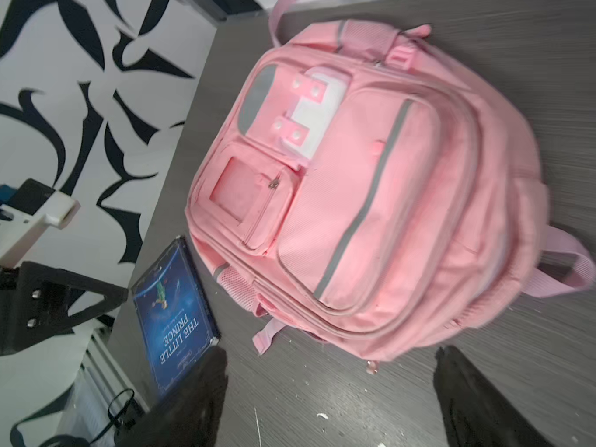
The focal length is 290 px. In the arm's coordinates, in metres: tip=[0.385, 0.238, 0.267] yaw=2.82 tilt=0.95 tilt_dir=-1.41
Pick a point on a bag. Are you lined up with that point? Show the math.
Bag: pixel (367, 206)
Spot straight below the gripper: (452, 322)
Gap right in the picture: about -0.070 m
Gap up in the picture: about 0.104 m
Picture right, in the arm's axes = (cos(yaw), sin(yaw)) = (cos(2.82), sin(2.82)) = (-0.949, 0.316)
Picture up, in the arm's axes = (-sin(yaw), cos(yaw)) = (-0.316, -0.949)
Move = gap right * picture right + gap up * picture up = -0.070 * (-0.949, 0.316) + 0.104 * (-0.316, -0.949) = (0.034, -0.121) m
Goal = tip + move = (0.385, 0.238) + (0.034, -0.121) = (0.419, 0.117) m
Distance to move = sqrt(0.034^2 + (-0.121)^2) = 0.126 m
Lined up (within 0.02 m)? 0.126 >= 0.02, so no
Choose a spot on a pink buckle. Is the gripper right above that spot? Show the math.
Pink buckle: pixel (306, 87)
Spot straight below the gripper: (452, 322)
Gap right in the picture: about -0.149 m
Gap up in the picture: about 0.270 m
Picture right, in the arm's axes = (cos(yaw), sin(yaw)) = (cos(2.82), sin(2.82)) = (-0.949, 0.316)
Picture up, in the arm's axes = (-sin(yaw), cos(yaw)) = (-0.316, -0.949)
Move = gap right * picture right + gap up * picture up = -0.149 * (-0.949, 0.316) + 0.270 * (-0.316, -0.949) = (0.056, -0.303) m
Goal = tip + move = (0.385, 0.238) + (0.056, -0.303) = (0.441, -0.065) m
Distance to move = sqrt(0.056^2 + (-0.303)^2) = 0.308 m
Lined up (within 0.02 m)? 0.308 >= 0.02, so no
